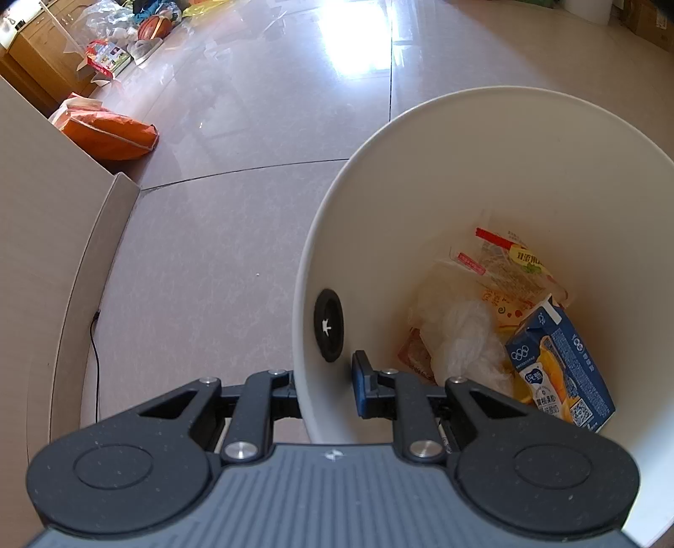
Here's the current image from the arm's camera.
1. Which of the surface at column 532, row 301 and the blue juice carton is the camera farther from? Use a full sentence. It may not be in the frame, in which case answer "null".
Comparing the surface at column 532, row 301 with the blue juice carton, the object at greater depth is the surface at column 532, row 301.
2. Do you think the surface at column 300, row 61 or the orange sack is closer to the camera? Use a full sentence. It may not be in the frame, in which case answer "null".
Of the surface at column 300, row 61 and the orange sack, the lower depth value goes to the orange sack.
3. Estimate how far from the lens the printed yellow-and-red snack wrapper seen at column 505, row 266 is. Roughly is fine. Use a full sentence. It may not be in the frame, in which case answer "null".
The distance from the camera to the printed yellow-and-red snack wrapper seen at column 505, row 266 is 230mm.
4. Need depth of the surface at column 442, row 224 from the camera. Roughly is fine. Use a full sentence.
The distance from the camera to the surface at column 442, row 224 is 212mm.
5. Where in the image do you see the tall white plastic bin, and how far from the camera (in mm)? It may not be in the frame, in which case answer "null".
column 526, row 139, 147mm
